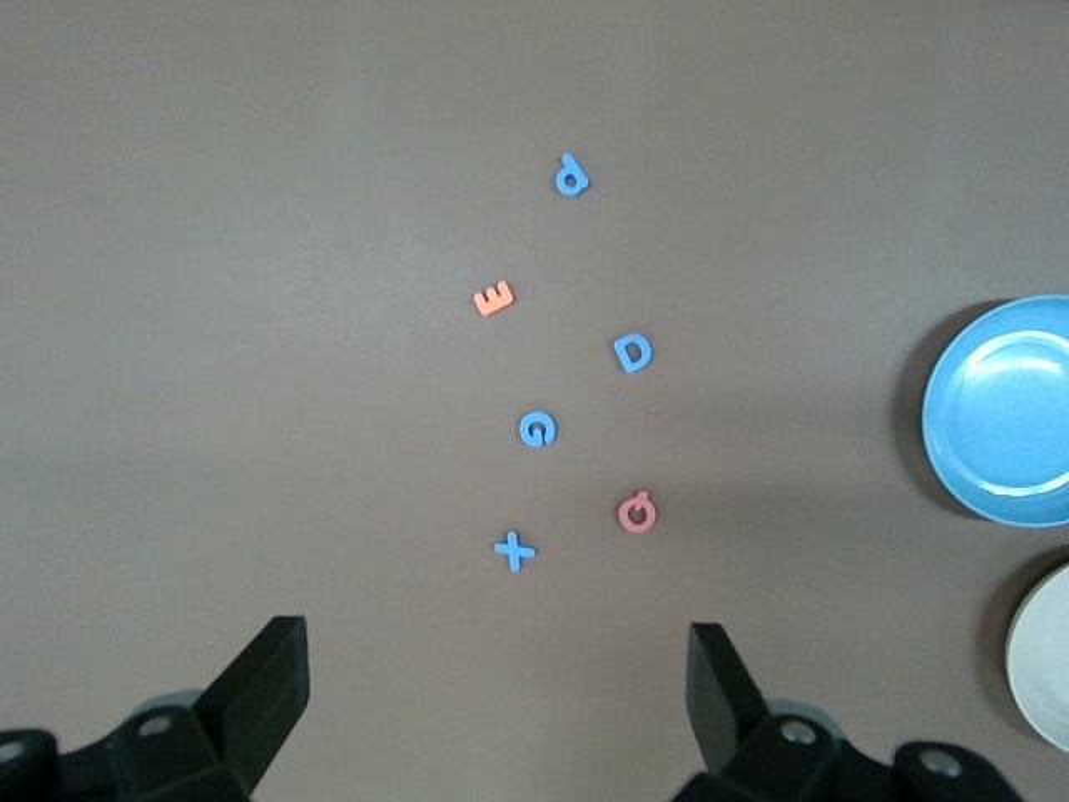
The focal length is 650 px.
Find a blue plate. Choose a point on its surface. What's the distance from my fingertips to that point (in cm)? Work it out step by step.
Where the fingertips would meet: at (499, 652), depth ≈ 16.4 cm
Blue plate: at (996, 400), depth ≈ 56.5 cm
Forward = object depth − fingertip depth = 56.5 − 16.4 = 40.1 cm
Right of the fingertips ≈ 41.2 cm
Down from the fingertips ≈ -6.9 cm
Straight-line distance = √(forward² + right² + down²) = √(40.1² + 41.2² + (-6.9)²) = 57.9 cm
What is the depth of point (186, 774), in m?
0.088
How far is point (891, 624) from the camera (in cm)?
59.5
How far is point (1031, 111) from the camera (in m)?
0.545
